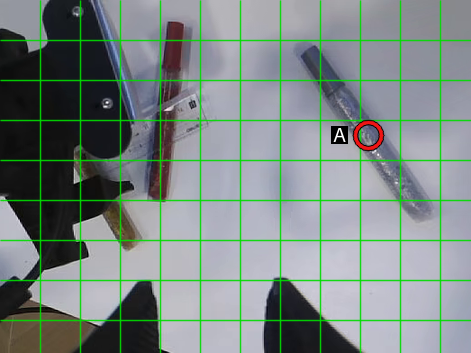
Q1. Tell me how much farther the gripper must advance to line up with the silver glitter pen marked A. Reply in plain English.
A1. Approx. 16.7 centimeters.

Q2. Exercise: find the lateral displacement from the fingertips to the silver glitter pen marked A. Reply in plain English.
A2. My estimate is 10.4 centimeters right.

